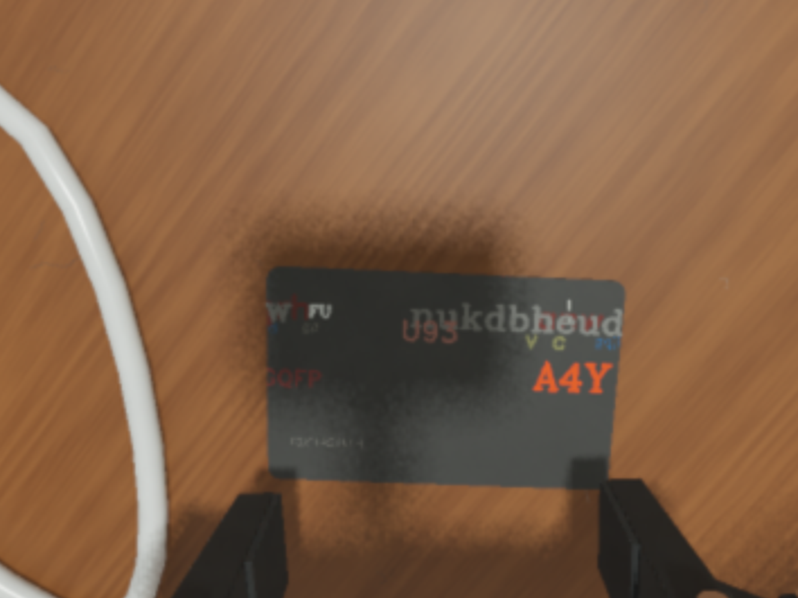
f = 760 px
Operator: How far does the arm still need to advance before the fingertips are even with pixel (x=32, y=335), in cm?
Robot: Roughly 3.1 cm.
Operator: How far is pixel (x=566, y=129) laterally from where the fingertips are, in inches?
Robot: Roughly 1.2 in right for pixel (x=566, y=129).
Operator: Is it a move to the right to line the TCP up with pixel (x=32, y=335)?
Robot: No
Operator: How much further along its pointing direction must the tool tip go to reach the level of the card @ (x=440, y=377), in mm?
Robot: About 29 mm, forward only.
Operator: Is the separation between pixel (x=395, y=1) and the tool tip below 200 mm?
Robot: Yes
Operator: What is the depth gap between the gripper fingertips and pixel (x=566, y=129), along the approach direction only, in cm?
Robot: 3.0 cm.
